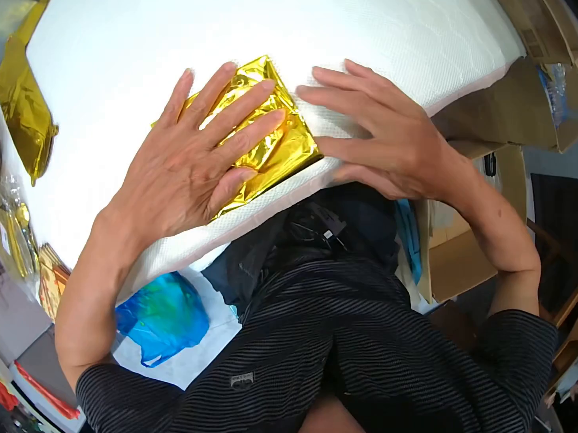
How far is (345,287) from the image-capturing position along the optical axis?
32.9 cm

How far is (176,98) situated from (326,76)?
5.53 inches

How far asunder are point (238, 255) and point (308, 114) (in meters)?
0.30

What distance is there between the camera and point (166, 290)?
92.0cm

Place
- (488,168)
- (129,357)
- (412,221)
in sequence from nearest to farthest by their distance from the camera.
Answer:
(412,221), (488,168), (129,357)

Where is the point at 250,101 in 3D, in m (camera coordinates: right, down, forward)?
(-0.032, -0.102, 0.196)

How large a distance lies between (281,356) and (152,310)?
0.91 m

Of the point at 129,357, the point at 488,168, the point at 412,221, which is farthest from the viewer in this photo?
the point at 129,357

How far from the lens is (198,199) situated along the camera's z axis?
20.1cm

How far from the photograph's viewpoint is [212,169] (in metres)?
0.20

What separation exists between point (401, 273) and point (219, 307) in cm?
86.9

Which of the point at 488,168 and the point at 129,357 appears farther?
the point at 129,357

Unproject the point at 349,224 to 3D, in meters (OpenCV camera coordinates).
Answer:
(0.108, 0.014, 0.426)

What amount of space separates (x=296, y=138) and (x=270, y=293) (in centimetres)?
24.4

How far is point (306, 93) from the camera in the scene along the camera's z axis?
0.19 m

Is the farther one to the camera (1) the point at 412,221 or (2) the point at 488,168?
(2) the point at 488,168

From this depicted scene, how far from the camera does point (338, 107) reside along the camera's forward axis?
0.18 m

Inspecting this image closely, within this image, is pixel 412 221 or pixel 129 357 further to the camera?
pixel 129 357

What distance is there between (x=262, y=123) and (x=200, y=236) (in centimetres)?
13.7

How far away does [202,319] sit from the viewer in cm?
101.4

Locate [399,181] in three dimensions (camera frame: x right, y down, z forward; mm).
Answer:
(98, -31, 198)

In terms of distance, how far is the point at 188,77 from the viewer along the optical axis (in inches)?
7.62

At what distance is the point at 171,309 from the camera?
2.994 feet
